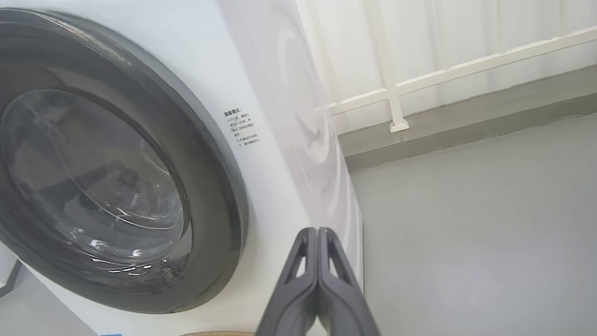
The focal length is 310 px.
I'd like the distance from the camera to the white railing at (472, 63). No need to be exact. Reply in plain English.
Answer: Roughly 1189mm.
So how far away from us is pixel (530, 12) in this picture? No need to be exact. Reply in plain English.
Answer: About 1141mm from the camera.
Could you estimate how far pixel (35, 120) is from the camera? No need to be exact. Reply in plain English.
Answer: I'd say 435mm.
